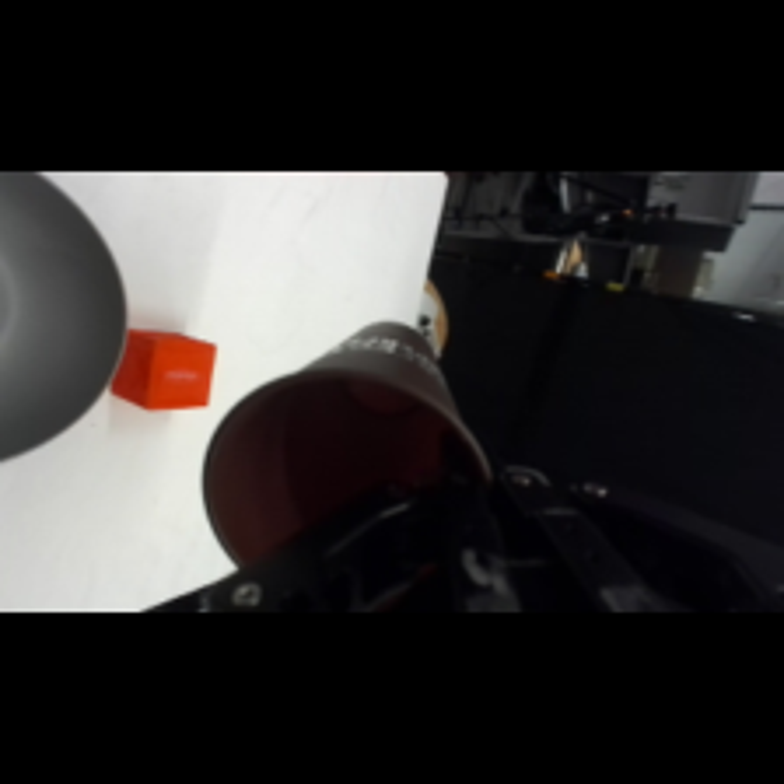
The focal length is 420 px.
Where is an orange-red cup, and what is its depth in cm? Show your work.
Pixel: (162, 369)
Opposite edges: (158, 412), (169, 335)
Size in the image = sqrt((169 - 158)^2 + (412 - 335)^2) = 78 px
Actual size: about 6.1 cm
Distance = focal length * actual size / size in the image = 420 * 6.1 / 78 = 32.8 cm
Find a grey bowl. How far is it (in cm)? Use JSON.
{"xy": [40, 316], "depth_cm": 28.1}
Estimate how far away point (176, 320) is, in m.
0.381
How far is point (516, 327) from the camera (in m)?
1.301
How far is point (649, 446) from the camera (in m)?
1.103
